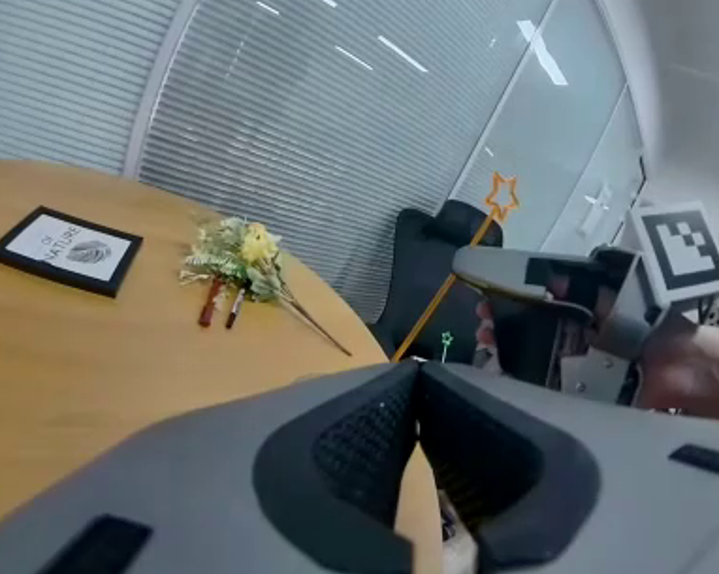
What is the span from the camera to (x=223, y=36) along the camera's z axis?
1.749ft

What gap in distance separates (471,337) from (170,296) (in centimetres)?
97.4

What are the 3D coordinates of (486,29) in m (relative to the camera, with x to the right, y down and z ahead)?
(0.435, -0.933, 0.696)

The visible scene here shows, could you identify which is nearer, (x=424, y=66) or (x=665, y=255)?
(x=665, y=255)

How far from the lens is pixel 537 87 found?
91.4 cm

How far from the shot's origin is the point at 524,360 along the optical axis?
0.191 m

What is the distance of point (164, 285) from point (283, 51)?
653 mm

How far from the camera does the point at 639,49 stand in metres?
0.920

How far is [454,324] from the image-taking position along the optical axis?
1.046m

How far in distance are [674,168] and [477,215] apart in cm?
344.1

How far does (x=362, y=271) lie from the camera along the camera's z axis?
1190 mm

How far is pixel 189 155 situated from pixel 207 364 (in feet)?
2.077

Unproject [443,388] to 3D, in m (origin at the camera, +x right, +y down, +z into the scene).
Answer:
(0.027, 0.036, 0.095)

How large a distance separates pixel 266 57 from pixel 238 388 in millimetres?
772

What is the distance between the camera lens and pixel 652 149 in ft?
5.654

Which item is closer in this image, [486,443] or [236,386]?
[486,443]

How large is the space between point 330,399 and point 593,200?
2576mm

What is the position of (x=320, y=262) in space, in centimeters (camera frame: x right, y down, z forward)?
(-14.7, -9.0, 108.4)

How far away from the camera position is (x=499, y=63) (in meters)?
0.795

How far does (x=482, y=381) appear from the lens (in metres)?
0.091

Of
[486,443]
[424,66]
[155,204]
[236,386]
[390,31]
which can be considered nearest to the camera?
[486,443]

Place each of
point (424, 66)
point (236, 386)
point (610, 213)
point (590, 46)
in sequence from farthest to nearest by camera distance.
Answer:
1. point (610, 213)
2. point (590, 46)
3. point (424, 66)
4. point (236, 386)

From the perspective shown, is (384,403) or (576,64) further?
(576,64)
